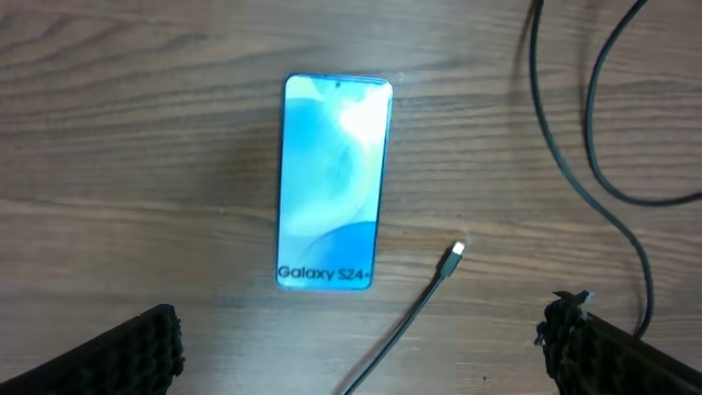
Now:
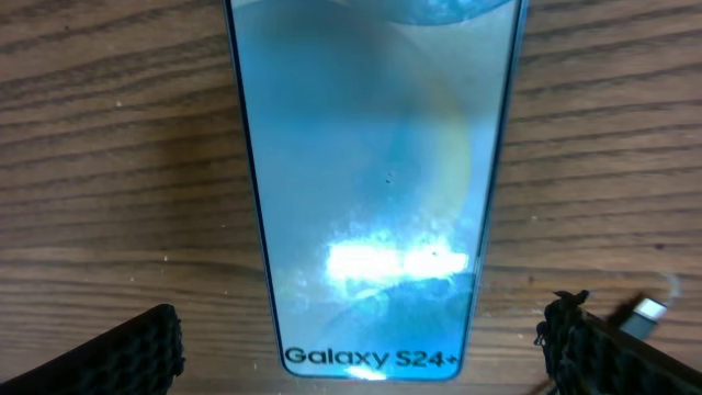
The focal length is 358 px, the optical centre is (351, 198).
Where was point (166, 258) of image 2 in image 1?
[221, 210]
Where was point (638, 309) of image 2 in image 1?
[453, 249]
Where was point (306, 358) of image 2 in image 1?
[290, 273]
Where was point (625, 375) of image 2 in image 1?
on the gripper
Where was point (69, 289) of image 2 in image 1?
[160, 228]
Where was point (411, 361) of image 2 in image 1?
[346, 276]
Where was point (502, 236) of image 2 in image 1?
[389, 207]
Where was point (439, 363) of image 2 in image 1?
[360, 277]
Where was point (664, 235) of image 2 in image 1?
[459, 211]
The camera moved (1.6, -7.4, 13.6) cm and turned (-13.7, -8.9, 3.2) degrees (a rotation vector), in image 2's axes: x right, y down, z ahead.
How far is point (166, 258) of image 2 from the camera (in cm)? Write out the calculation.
In image 1: (221, 210)
Lens distortion: small
Corrected for the turn = (221, 210) rotated by (13.7, 8.9, -3.2) degrees = (278, 130)
Shift in y = 130 − 258 = -128 px
Pixels from centre = 130 − 198 = -68 px
Depth = (focal length × move down − pixels from centre × move ahead) ÷ shift = (358 × (-7.4) − (-68) × 13.6) ÷ (-128) = (-2649.2 − (-924.8)) ÷ (-128) = -1724.4 ÷ (-128) = 13.5 cm
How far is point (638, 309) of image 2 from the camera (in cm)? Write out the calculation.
In image 1: (453, 249)
Lens distortion: small
Corrected for the turn = (453, 249) rotated by (13.7, 8.9, -3.2) degrees = (517, 156)
Shift in y = 156 − 309 = -153 px
Pixels from centre = 156 − 198 = -42 px
Depth = (focal length × move down − pixels from centre × move ahead) ÷ shift = (358 × (-7.4) − (-42) × 13.6) ÷ (-153) = (-2649.2 − (-571.2)) ÷ (-153) = -2078 ÷ (-153) = 13.6 cm
